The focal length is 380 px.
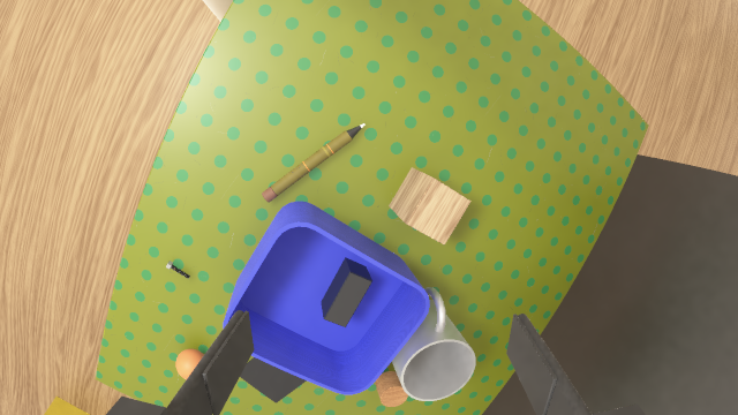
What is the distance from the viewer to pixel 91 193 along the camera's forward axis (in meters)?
0.971

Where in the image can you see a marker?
(310, 164)

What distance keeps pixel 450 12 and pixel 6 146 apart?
4.595 feet

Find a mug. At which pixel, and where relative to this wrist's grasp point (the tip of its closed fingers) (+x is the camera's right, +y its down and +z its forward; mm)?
(437, 360), offset (87, 154, 334)

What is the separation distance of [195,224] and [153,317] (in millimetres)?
147

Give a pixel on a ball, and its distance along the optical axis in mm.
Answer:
(188, 362), 413 mm

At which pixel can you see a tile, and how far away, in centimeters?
(270, 379), 47.7 centimeters

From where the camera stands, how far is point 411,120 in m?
0.430

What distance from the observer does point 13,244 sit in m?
0.938

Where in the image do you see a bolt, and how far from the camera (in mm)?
(177,269), 414 mm

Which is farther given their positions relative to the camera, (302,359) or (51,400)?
(51,400)

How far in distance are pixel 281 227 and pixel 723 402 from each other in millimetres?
625

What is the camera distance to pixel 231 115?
0.392 metres

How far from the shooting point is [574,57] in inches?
17.65

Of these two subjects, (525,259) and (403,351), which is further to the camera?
(525,259)

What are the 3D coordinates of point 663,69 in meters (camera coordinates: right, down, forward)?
(1.287, -0.602, 1.241)

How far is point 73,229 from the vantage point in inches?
38.65

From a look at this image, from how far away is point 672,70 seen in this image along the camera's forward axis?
4.110ft

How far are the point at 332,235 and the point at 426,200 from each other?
0.323 ft

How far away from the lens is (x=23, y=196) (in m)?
0.916

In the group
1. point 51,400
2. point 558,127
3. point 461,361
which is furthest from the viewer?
point 51,400

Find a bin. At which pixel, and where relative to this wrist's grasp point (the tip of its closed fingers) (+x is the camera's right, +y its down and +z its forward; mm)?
[302, 292], offset (-85, 54, 313)

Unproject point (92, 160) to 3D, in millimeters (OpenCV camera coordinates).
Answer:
(-846, -143, 951)
